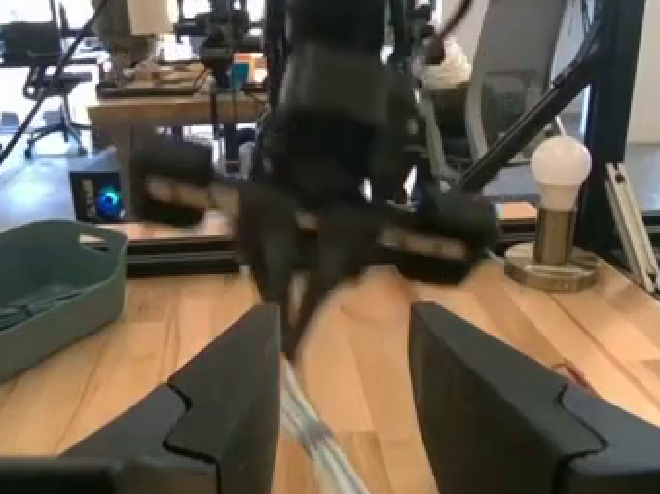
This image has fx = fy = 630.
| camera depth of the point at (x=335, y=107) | 29.6 cm |
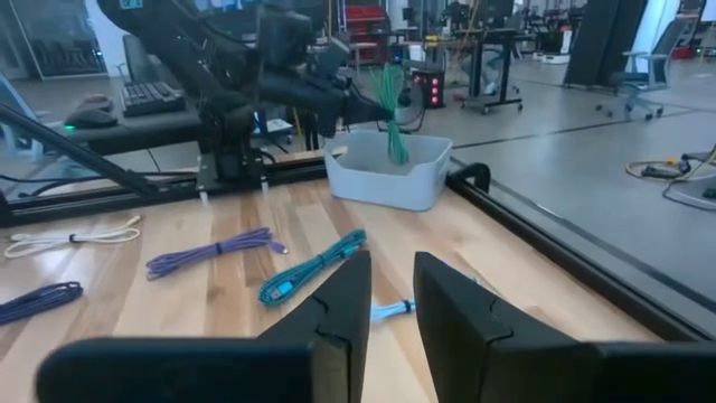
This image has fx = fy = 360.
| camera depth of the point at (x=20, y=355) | 34.3 cm |
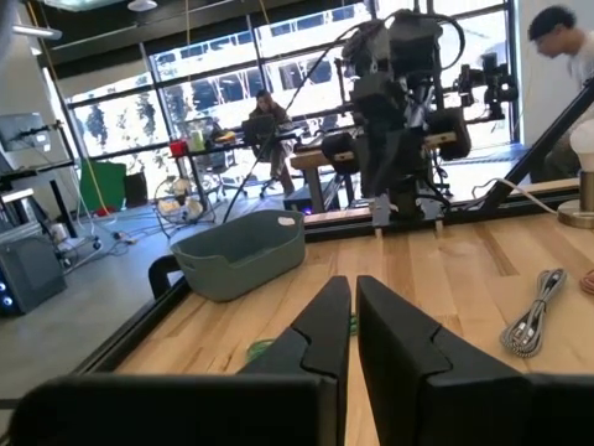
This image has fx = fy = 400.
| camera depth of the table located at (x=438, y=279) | 53.0 cm |
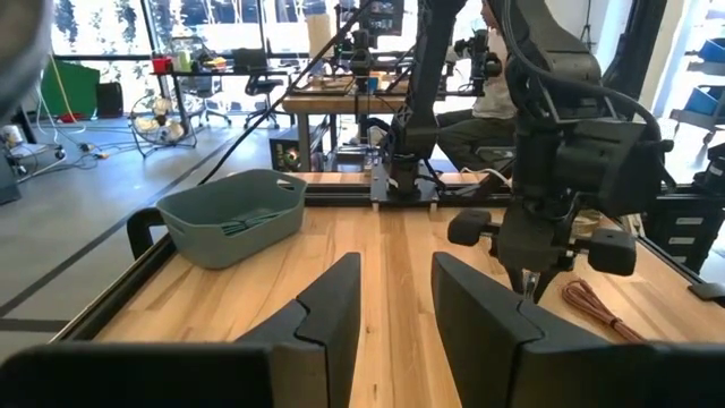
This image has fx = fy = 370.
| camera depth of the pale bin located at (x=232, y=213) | 64.4 cm |
